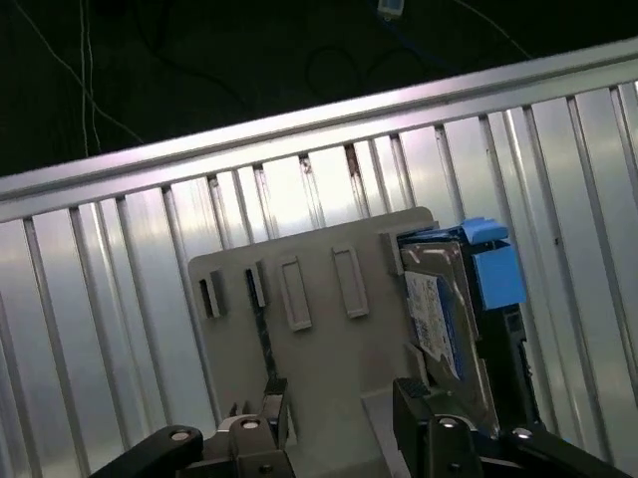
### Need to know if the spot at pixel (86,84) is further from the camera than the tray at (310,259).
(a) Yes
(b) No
(a)

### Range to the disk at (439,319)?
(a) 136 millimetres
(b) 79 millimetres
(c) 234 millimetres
(c)

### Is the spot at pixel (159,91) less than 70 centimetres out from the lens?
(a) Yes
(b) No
(b)

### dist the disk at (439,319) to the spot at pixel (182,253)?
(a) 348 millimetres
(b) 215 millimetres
(b)

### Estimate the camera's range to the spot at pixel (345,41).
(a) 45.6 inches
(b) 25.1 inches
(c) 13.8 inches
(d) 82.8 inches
(a)

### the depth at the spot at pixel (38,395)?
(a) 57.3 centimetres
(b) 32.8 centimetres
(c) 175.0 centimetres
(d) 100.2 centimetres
(b)

